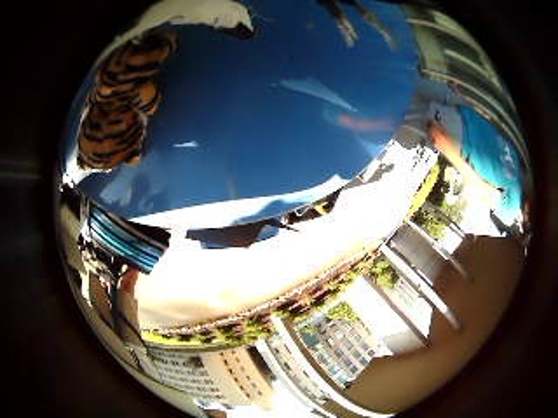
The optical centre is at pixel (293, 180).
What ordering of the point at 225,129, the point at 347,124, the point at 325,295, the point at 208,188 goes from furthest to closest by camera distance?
the point at 325,295 → the point at 347,124 → the point at 208,188 → the point at 225,129

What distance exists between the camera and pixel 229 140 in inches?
6.07

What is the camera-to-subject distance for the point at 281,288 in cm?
296.1

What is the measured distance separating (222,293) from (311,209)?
238.4 cm

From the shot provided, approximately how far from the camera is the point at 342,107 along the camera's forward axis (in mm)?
206

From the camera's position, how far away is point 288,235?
78.37 inches

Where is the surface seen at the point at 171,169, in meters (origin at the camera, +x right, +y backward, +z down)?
(-0.154, -0.133, -0.031)

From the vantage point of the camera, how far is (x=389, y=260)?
5640 mm

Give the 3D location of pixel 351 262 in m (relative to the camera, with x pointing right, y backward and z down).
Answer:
(2.442, -4.576, 2.724)

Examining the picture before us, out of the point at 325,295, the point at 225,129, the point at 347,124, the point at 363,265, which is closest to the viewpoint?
the point at 225,129

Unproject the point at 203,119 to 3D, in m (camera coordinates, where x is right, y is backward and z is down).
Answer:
(-0.102, -0.124, -0.087)

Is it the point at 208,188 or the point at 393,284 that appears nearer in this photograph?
the point at 208,188

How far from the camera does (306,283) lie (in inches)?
139.31

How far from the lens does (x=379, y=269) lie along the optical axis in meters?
5.722

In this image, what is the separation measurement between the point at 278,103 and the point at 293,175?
0.123 meters

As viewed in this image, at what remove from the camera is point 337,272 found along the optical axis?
4369mm

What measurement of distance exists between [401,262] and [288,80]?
8.594 metres

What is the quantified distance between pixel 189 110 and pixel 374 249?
25.848ft

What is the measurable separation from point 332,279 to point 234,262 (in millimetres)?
4401

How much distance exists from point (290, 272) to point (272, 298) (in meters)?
1.377

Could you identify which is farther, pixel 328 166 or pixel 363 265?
pixel 363 265

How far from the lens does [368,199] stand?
2782 millimetres
